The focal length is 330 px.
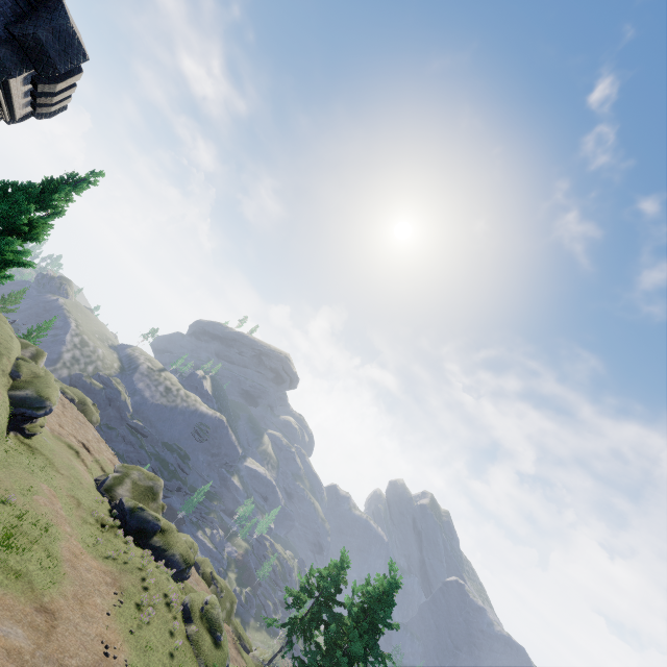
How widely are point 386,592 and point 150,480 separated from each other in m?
35.1

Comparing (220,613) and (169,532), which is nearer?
(220,613)

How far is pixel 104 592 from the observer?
23203mm

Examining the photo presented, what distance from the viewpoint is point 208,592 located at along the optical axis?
51.3 metres

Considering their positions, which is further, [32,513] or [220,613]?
[220,613]

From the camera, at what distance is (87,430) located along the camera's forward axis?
60.6m

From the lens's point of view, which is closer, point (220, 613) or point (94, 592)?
point (94, 592)

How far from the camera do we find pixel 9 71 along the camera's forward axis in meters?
11.3

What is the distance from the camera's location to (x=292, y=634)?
24.6 meters

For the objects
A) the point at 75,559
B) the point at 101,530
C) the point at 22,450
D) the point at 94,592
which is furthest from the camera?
the point at 22,450

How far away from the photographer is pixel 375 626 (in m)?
23.5

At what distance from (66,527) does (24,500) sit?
4.02 meters

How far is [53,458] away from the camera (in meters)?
38.6

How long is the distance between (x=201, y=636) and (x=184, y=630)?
1.33m

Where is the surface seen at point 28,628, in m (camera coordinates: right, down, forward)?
(-15.08, 14.62, 16.50)

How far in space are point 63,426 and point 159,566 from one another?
3764 cm

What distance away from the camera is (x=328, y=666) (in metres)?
22.1

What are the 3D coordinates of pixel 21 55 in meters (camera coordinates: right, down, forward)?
(-10.54, -9.38, 11.26)

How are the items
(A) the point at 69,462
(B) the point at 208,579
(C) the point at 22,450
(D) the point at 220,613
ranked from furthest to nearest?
(B) the point at 208,579
(A) the point at 69,462
(C) the point at 22,450
(D) the point at 220,613

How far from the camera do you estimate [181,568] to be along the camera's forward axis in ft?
106

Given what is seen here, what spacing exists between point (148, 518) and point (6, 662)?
74.8 feet

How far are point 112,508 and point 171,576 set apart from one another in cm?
1175

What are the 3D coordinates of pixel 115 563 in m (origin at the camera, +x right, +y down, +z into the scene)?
(-17.73, 18.66, 27.08)
